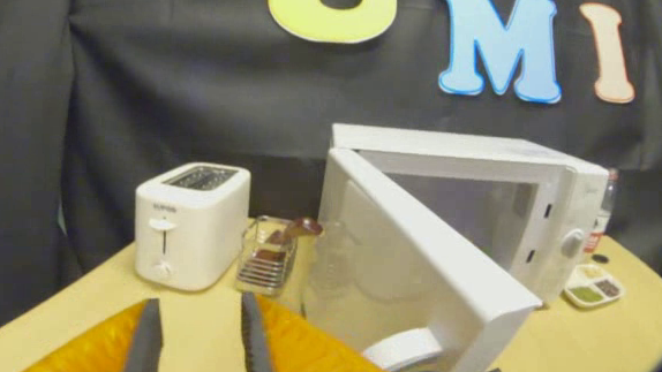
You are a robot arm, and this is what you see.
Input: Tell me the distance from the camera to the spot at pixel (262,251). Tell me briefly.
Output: Depth: 52.9 cm.
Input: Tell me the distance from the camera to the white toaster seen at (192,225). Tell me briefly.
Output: Depth: 46.7 cm.
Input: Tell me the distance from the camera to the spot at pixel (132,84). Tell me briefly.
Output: Depth: 73.7 cm.
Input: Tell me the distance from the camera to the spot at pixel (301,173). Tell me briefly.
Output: Depth: 83.5 cm.
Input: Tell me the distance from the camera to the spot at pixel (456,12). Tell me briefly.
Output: Depth: 77.6 cm.
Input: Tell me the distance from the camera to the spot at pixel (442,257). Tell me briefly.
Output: Depth: 18.6 cm.
